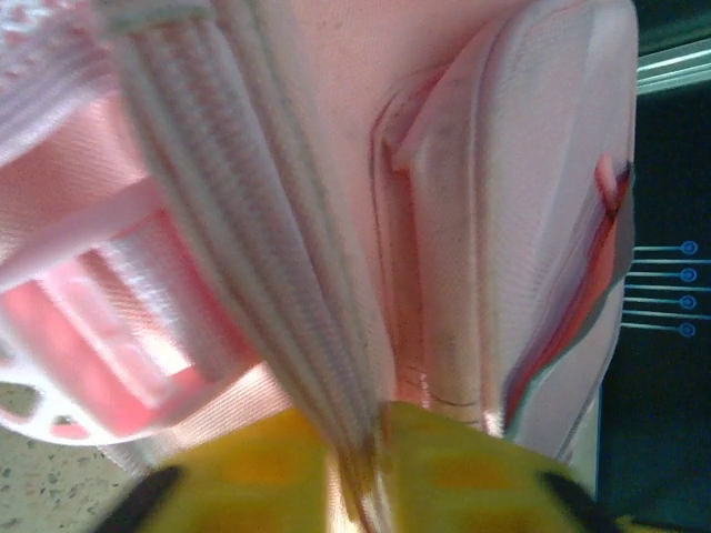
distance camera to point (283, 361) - 3 in.
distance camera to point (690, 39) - 22 in.
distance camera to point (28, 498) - 5 in.
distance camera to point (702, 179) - 23 in.
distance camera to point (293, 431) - 3 in.
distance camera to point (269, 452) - 3 in.
